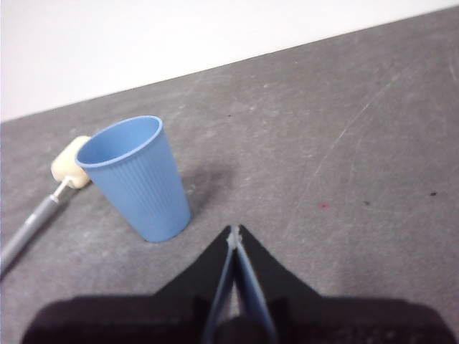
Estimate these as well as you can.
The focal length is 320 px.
- Which half of the photo would you search to find the cup at 136,176, right or left?
= left
- Using a camera frame where z increases straight out from the lens, is the z value of the cup at 136,176 smaller than that of the brush at 50,197?
= yes
- If a push sent the brush at 50,197 sliding toward the cup at 136,176, which direction would it head from the camera's viewpoint, right or left?
= right
- To reach the brush at 50,197 from the image centre, should the gripper move away from or towards the image's left edge?
= towards
- Stretching a string straight from the camera to each, which of the brush at 50,197 or the cup at 136,176 needs more string?
= the brush
